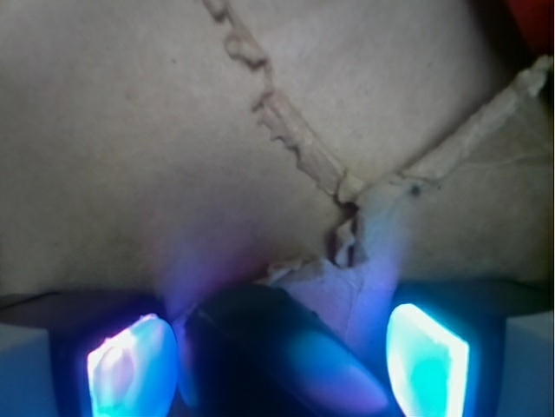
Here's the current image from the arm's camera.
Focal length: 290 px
So how far away from us is the brown paper seen at [129, 129] in this picture, in m? Answer in JSON. Answer: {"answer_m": 0.051}
Is the point at [414, 234] more than 0.12 m from where the picture was taken? Answer in JSON. Answer: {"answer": false}
